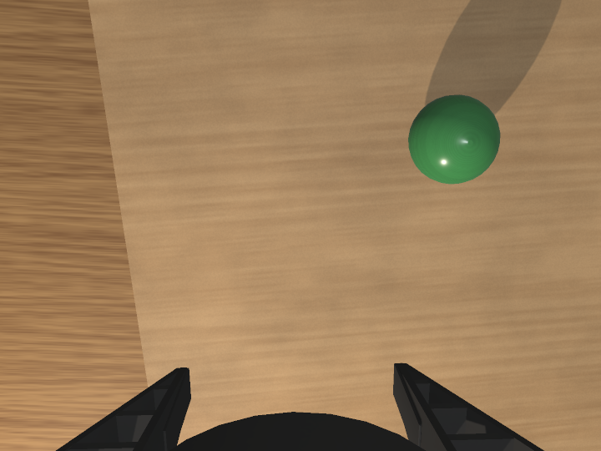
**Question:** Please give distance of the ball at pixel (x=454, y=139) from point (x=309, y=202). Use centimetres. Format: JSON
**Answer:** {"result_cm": 7.7}

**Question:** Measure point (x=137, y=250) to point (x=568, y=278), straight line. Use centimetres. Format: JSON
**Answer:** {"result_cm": 22.5}

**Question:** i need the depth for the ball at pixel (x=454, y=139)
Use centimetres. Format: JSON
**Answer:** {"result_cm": 20.9}

